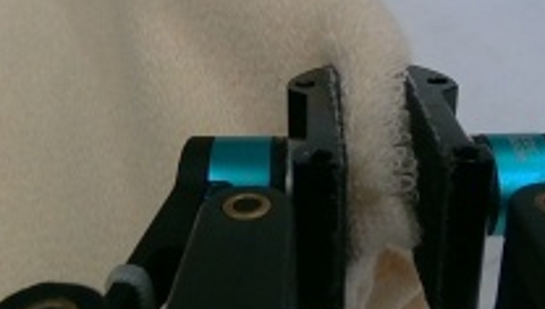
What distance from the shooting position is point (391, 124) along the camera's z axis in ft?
0.323

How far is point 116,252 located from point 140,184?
2.0 centimetres

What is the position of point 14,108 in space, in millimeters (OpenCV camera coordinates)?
(-89, -16, 202)

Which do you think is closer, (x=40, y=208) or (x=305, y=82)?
(x=305, y=82)

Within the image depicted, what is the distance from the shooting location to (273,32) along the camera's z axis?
0.140 meters

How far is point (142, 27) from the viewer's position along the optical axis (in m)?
0.173

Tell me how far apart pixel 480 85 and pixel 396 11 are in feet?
0.137

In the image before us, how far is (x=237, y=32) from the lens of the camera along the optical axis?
0.151 meters

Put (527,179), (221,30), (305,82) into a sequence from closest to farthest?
1. (527,179)
2. (305,82)
3. (221,30)

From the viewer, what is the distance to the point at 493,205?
7.7cm

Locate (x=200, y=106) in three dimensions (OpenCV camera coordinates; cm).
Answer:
(-2.0, -1.4, 15.8)

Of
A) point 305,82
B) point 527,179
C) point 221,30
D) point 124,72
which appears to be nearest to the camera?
point 527,179

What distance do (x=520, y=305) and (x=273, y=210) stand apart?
3.1 centimetres

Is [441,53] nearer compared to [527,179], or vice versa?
[527,179]

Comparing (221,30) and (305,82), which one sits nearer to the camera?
(305,82)

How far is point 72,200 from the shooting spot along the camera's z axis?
0.182 m

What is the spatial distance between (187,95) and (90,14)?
0.207 ft

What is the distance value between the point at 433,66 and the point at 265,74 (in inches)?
2.91

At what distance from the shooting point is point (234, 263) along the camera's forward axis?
62mm

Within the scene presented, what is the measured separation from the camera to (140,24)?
17.4cm

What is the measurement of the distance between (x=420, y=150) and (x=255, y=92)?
0.208ft

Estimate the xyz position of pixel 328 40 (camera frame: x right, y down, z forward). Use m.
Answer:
(0.013, -0.026, 0.125)

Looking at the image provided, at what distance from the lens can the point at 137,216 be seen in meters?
0.172
